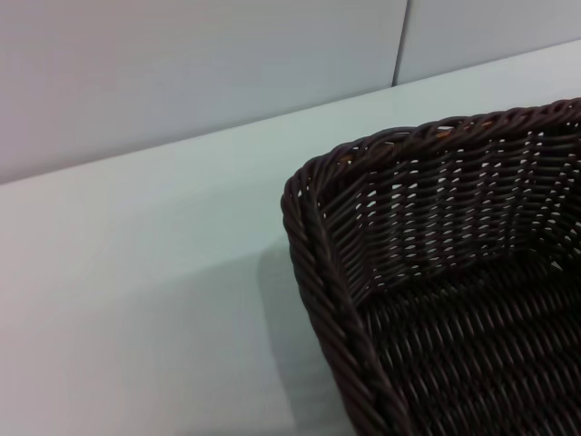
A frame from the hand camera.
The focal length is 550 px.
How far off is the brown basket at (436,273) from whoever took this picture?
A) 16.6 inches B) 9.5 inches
A)
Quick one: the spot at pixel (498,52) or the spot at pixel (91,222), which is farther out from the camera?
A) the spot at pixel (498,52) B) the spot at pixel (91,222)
A)
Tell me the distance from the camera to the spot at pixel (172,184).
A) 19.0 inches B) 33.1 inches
A)
